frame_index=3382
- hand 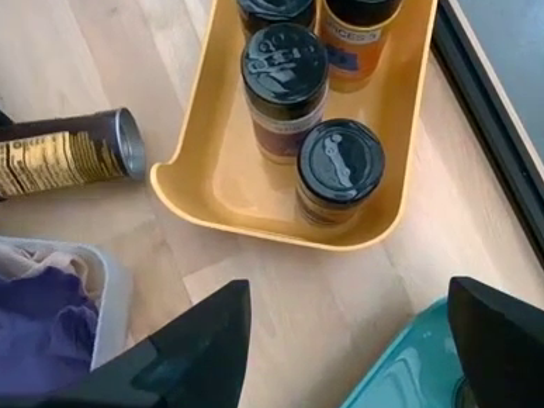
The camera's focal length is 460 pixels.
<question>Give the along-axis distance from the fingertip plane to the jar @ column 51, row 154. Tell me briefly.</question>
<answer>Estimated 190mm.</answer>
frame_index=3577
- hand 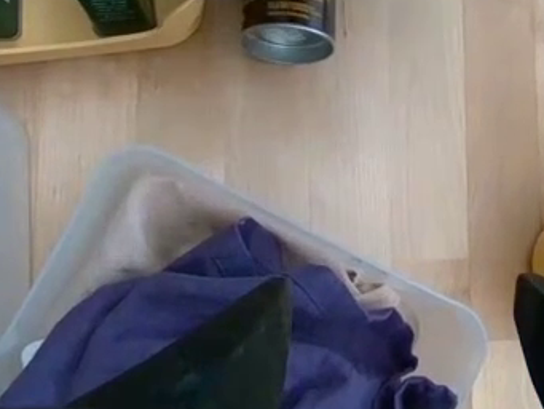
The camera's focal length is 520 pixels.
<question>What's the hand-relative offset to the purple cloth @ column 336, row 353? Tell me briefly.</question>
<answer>17mm to the left, 80mm down and 93mm forward from the fingertips.</answer>
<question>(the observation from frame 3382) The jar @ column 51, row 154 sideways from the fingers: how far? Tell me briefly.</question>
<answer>168mm to the left to line up with the jar @ column 51, row 154.</answer>
